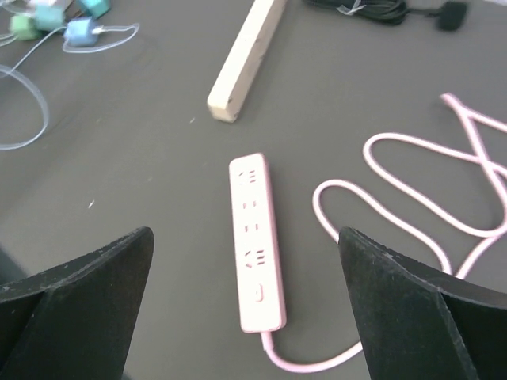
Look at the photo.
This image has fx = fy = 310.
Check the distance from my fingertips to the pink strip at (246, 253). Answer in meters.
0.200 m
